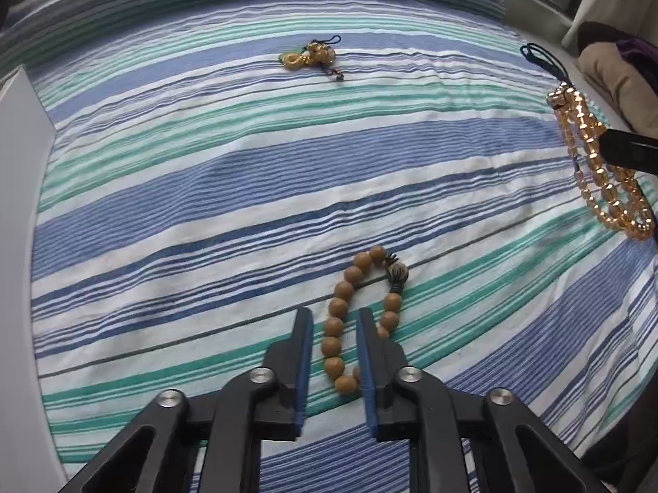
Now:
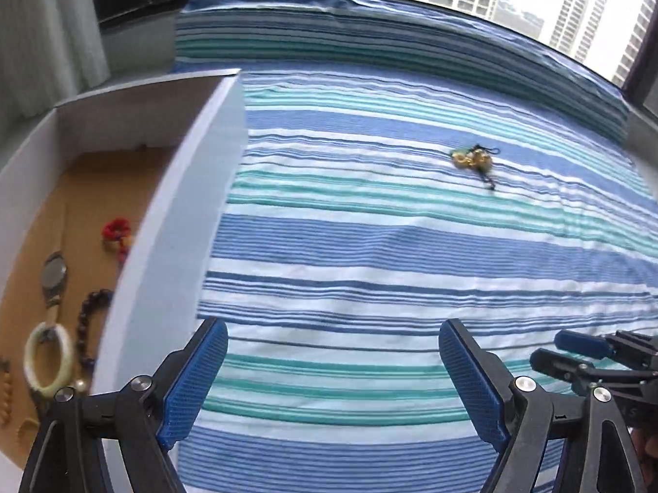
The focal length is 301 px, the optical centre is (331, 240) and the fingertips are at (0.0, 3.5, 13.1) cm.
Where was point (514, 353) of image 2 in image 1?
[426, 270]
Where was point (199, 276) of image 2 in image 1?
[23, 309]
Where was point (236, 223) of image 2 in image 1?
[47, 232]
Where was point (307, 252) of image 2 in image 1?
[114, 233]
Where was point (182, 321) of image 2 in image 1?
[18, 368]
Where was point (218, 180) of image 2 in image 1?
[22, 193]
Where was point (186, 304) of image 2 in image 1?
[18, 347]
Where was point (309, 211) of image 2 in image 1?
[114, 183]
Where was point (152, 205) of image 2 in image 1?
out of view
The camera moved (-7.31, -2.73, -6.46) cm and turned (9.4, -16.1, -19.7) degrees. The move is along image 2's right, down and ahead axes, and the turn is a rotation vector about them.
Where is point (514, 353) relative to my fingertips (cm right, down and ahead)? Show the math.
In image 1: (426, 270)
Lens distortion: too large to triangulate
Estimated depth ≈ 22.4 cm
Right of the camera ≈ 16.8 cm
Down from the camera ≈ 10.3 cm
From the fingertips = (right, down, depth) - fingertips = (16.8, 10.3, 22.4) - (0.0, 3.5, 13.1) = (16.8, 6.8, 9.3) cm
Would the fingertips close on that exact spot? no
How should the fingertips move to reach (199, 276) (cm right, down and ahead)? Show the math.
In image 1: (23, 309)
Lens distortion: too large to triangulate
Estimated depth ≈ 24.0 cm
Right of the camera ≈ -11.3 cm
Down from the camera ≈ 3.1 cm
From the fingertips = (right, down, depth) - fingertips = (-11.3, 3.1, 24.0) - (0.0, 3.5, 13.1) = (-11.3, -0.4, 10.9) cm
Would the fingertips close on that exact spot? no
